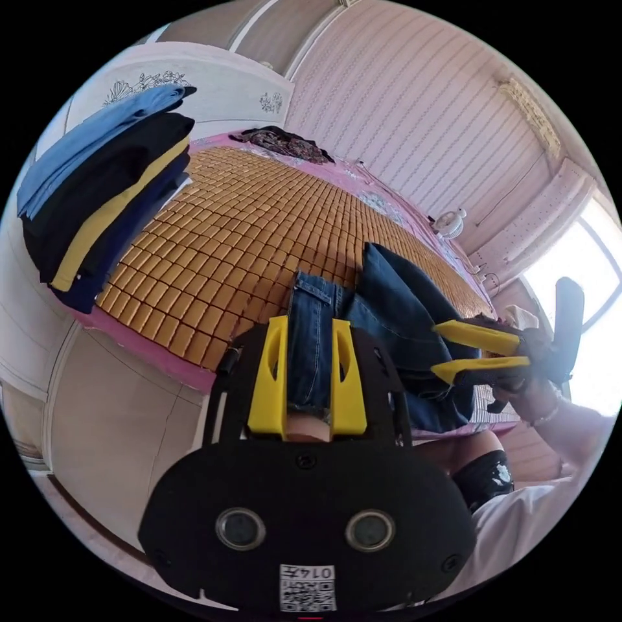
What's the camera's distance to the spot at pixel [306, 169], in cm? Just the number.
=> 84.3
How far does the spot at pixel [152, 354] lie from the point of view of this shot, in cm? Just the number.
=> 21.9
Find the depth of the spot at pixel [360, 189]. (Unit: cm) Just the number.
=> 103.7
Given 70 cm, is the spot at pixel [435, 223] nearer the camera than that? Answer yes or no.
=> No.
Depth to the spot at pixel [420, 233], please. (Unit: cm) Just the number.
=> 107.2
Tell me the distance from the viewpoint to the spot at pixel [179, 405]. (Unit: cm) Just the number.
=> 61.9
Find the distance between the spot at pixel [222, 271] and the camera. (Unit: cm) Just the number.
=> 30.9
